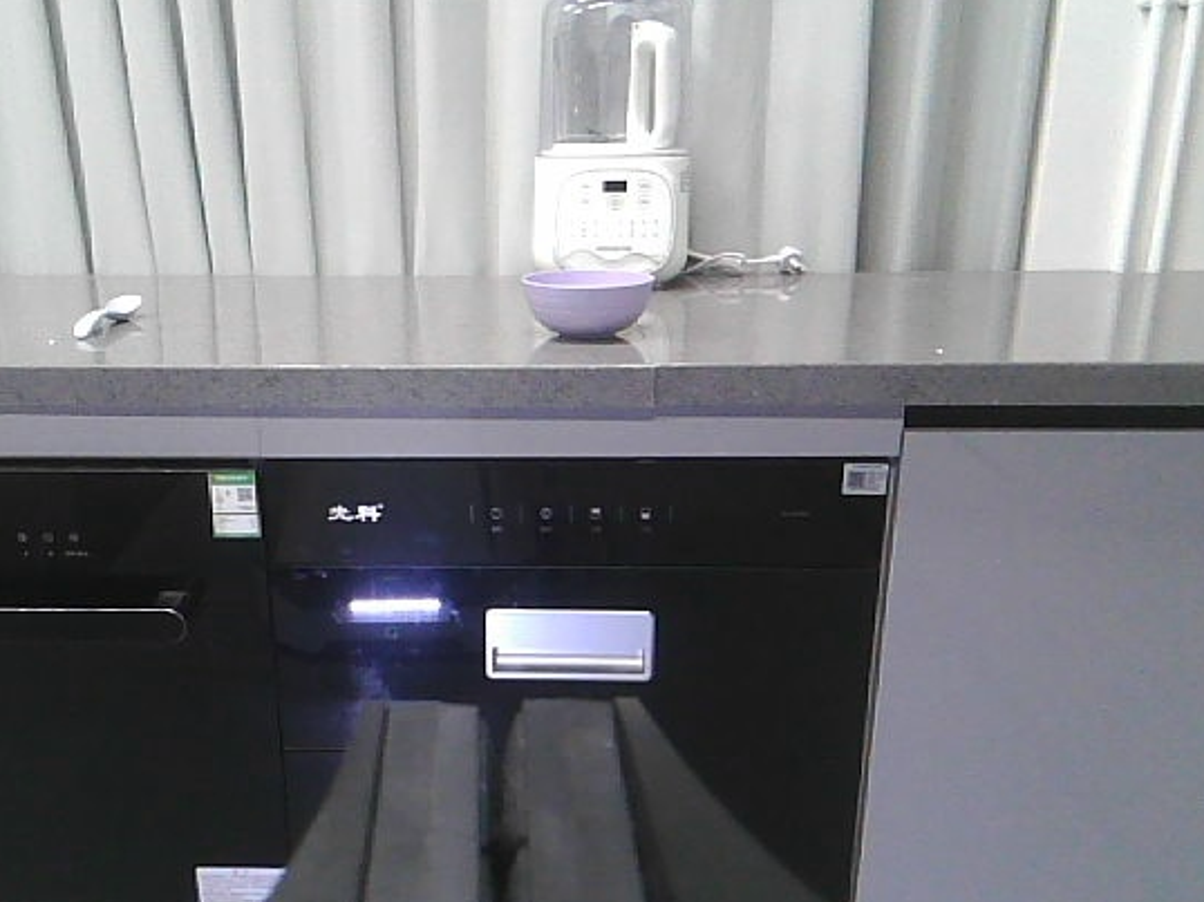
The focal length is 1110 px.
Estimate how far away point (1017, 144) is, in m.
1.53
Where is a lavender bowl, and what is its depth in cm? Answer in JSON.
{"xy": [576, 301], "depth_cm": 106.4}
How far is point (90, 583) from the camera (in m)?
1.08
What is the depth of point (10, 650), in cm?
110.6
